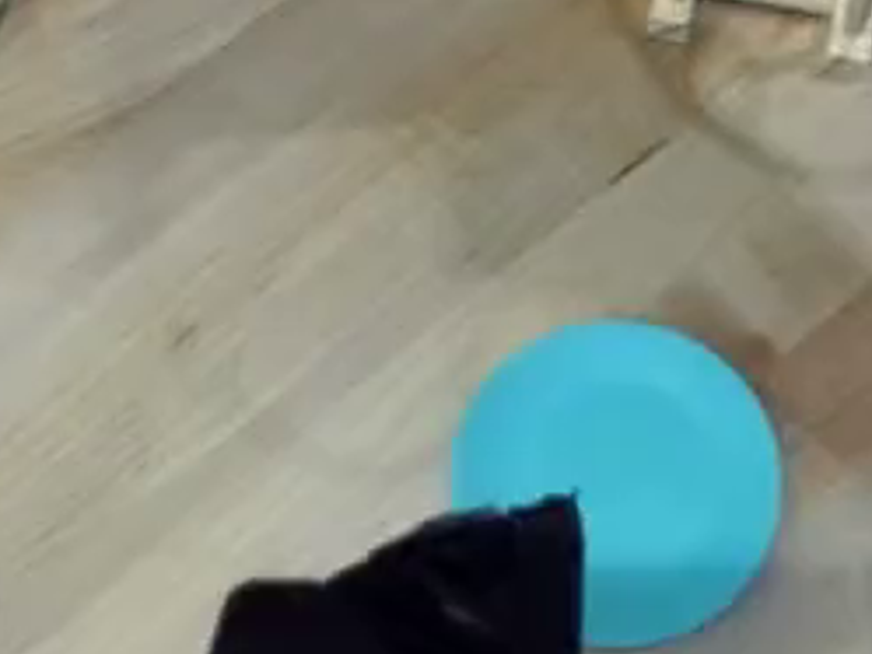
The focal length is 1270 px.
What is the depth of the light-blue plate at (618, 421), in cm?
44.3
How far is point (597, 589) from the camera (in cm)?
43.5
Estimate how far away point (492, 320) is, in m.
0.46
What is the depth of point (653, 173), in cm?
47.5
